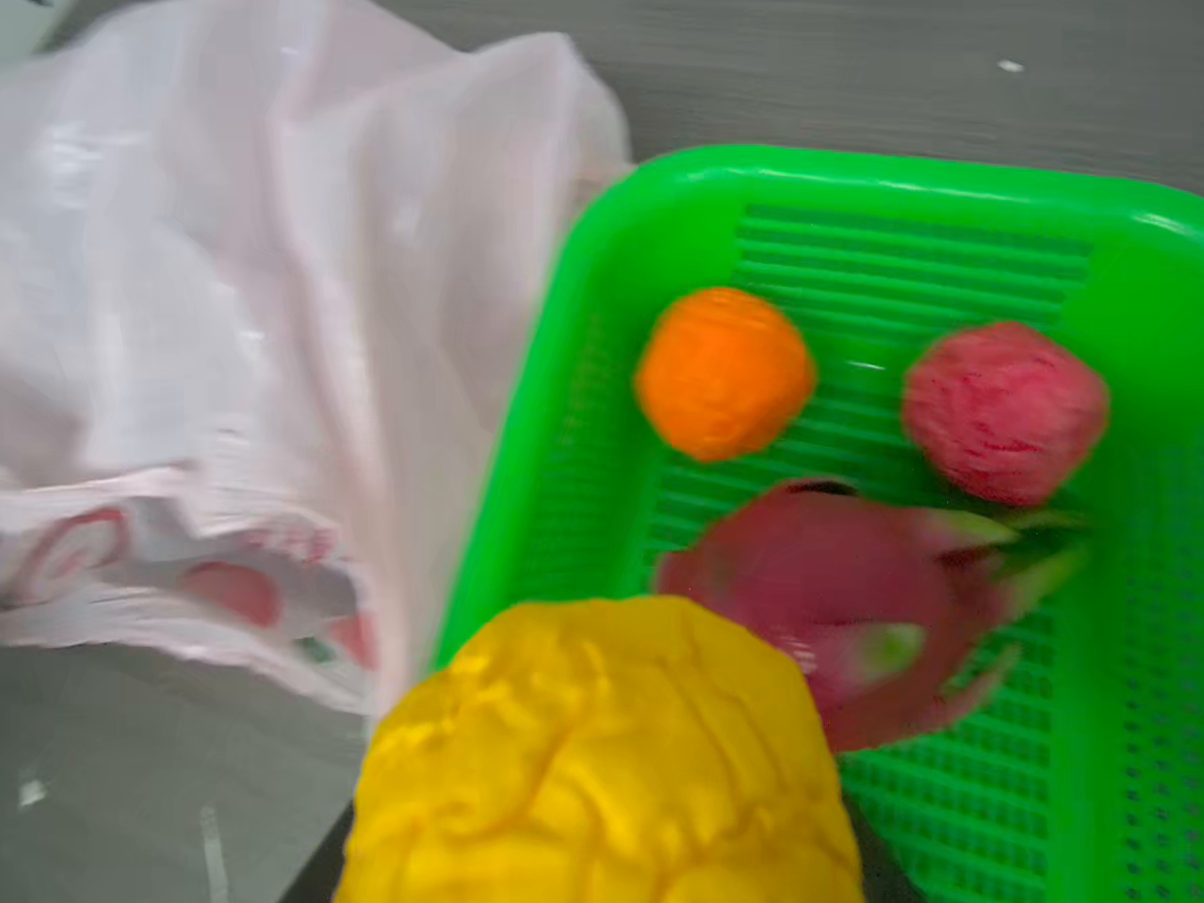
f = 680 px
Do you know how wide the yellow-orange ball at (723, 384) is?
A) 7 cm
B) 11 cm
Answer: A
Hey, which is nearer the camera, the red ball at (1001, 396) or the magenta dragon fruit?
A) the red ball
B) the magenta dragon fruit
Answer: B
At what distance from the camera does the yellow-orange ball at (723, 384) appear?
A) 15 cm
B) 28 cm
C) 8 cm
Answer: B
